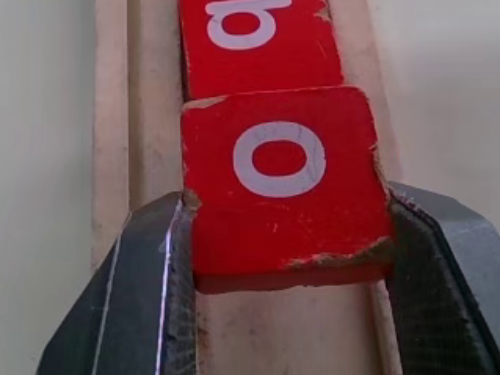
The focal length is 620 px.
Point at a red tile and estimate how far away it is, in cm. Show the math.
Location: (282, 181)
Edges: (185, 196), (379, 182)
Apparent size = sqrt((379 - 185)^2 + (196 - 182)^2) = 195 px
Physical size: about 3.0 cm
Distance from the camera = focal length * physical size / apparent size = 620 * 3.0 / 195 = 9.5 cm
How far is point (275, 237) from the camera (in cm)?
9.2
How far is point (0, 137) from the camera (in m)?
0.12
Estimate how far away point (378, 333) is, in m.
0.11
